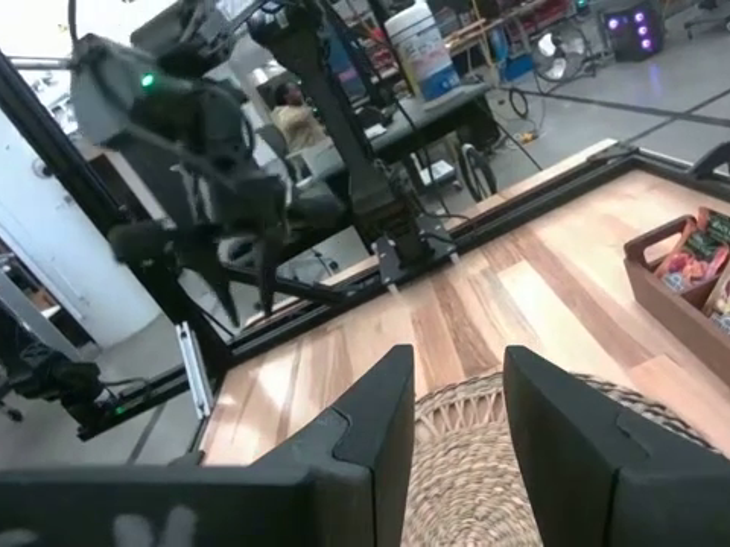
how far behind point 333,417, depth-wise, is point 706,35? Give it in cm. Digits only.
381

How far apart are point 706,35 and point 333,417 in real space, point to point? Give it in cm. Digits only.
519

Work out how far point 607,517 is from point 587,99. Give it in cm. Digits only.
458

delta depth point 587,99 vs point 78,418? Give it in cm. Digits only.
312

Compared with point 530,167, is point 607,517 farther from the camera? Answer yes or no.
No.

